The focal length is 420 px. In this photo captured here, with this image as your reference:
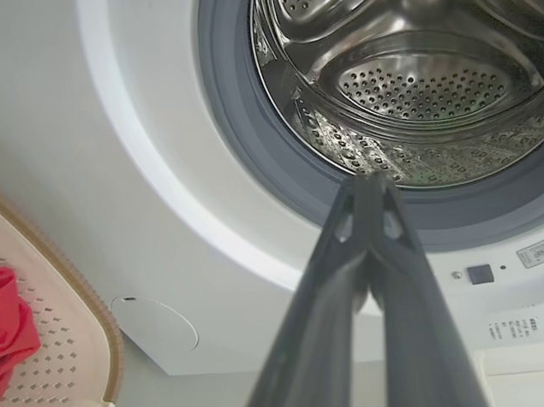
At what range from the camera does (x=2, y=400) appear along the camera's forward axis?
0.48m

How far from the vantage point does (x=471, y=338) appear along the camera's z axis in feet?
1.37

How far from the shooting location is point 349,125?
74.5 cm

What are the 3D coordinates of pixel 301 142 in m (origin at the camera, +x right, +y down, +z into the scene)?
(0.031, -0.063, 0.440)

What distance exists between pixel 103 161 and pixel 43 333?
180 millimetres

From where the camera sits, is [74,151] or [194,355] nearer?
[74,151]

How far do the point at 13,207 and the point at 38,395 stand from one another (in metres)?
0.19

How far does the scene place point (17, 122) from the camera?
0.42 meters

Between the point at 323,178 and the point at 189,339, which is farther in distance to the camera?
the point at 189,339

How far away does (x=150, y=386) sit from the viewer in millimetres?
656

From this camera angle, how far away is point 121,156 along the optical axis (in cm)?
40.3

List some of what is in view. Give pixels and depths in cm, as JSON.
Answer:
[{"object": "basket", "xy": [62, 275], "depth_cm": 43.3}]

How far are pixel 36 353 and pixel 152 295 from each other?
0.11 m

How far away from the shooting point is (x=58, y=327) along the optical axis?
460mm

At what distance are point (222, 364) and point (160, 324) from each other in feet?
0.31

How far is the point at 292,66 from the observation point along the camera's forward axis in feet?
2.31

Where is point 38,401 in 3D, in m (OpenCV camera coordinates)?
(-0.213, 0.185, 0.468)
